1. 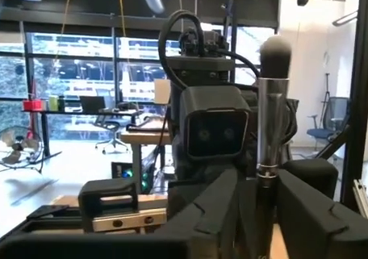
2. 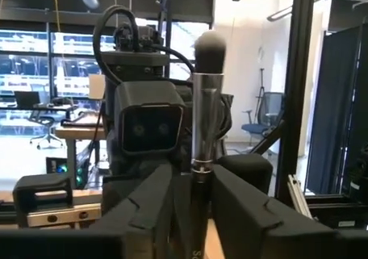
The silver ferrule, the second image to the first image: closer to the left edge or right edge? right edge
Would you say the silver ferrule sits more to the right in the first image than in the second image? yes
